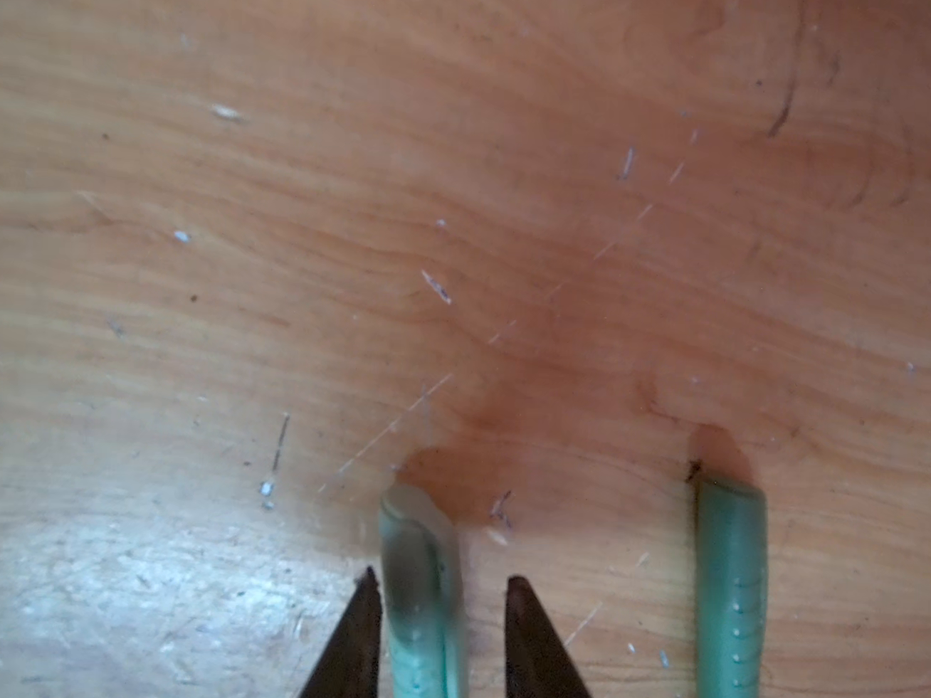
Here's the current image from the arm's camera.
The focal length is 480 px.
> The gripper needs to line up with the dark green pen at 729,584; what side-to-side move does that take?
2.6 inches right
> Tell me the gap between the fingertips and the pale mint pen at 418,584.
0.2 inches
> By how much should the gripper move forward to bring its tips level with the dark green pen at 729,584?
0.4 inches
